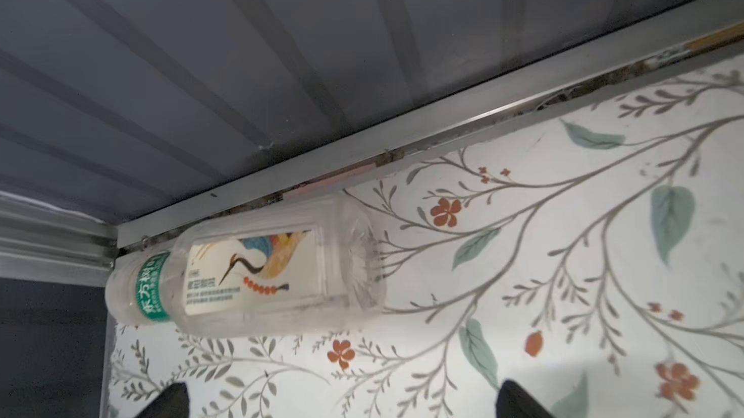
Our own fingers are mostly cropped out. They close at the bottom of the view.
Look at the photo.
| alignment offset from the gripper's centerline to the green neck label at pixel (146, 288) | Left by 10.7 centimeters, then down by 3.6 centimeters |
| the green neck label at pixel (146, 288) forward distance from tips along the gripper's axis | 9.2 centimeters |
